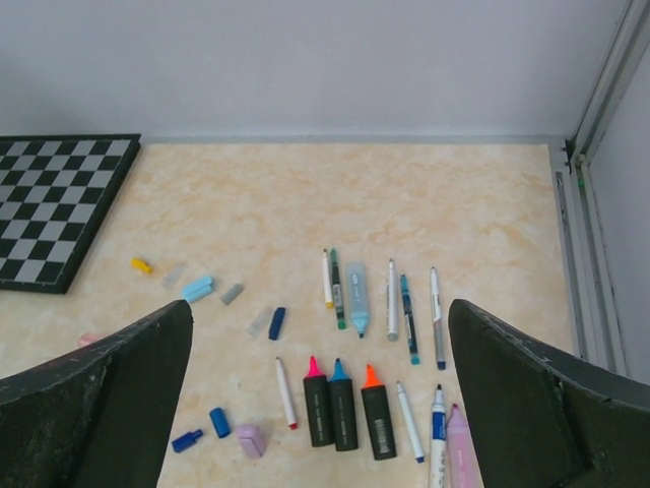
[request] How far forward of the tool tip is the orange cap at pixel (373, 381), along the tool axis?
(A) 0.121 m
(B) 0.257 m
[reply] (A)
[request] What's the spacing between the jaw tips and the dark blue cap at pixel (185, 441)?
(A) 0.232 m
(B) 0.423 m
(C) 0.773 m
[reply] (B)
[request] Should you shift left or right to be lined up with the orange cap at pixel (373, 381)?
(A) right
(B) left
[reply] (A)
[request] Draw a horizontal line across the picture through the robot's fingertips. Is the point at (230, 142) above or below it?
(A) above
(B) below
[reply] (A)
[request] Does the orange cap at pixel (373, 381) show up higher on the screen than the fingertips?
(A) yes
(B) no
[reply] (B)
